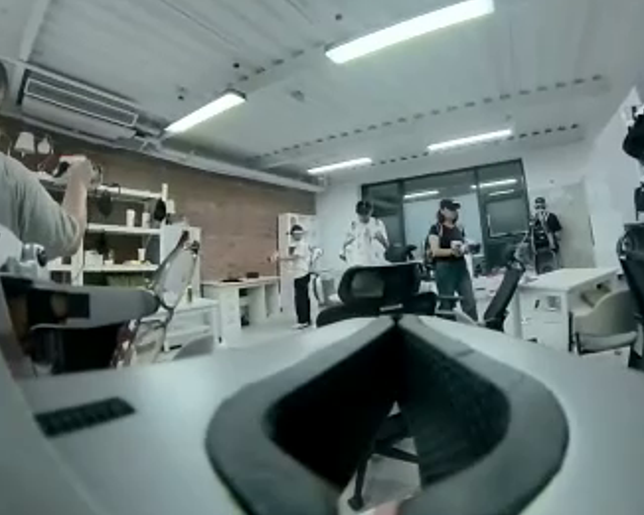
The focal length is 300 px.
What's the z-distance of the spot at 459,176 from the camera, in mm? 4160
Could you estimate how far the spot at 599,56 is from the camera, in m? 1.685
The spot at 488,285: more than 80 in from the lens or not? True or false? True
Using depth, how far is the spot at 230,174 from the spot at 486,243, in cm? 426.4
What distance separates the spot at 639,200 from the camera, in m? 1.280
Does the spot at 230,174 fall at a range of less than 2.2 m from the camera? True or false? False
